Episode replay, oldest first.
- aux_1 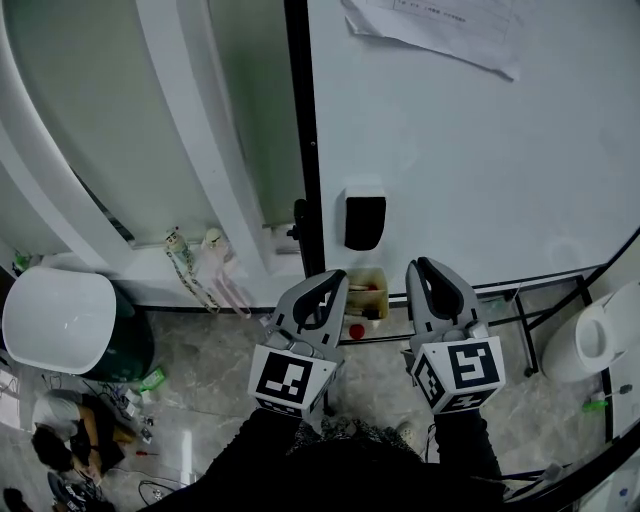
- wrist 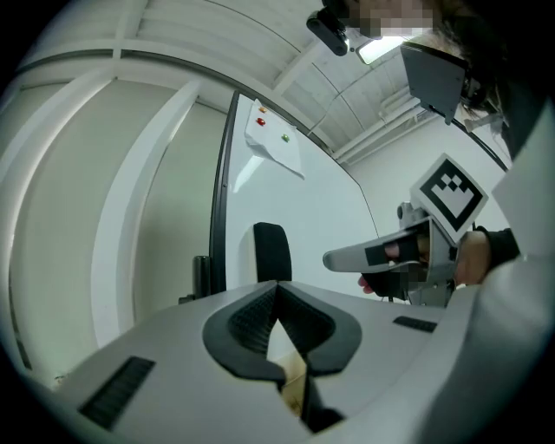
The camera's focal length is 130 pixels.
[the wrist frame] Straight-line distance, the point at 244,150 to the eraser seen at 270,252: 231 millimetres.
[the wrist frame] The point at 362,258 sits 116 millimetres from the camera.
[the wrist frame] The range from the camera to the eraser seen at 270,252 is 181 millimetres.
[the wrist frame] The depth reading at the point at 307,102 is 1309 millimetres.
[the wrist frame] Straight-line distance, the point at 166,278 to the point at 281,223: 585 millimetres.
